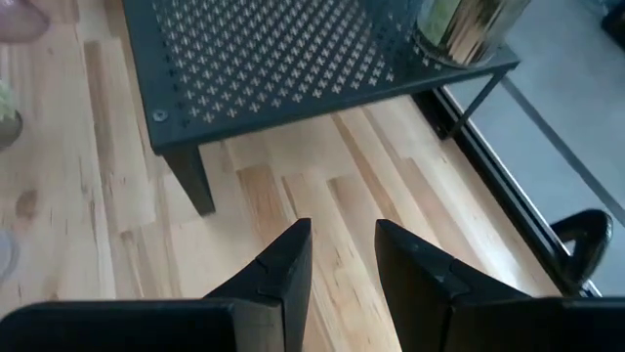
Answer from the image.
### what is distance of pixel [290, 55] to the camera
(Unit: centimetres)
25.4 cm

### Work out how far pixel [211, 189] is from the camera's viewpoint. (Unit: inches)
13.3 in

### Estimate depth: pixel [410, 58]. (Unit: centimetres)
27.0 cm

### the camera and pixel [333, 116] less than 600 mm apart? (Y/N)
Y

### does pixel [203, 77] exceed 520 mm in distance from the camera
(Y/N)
N

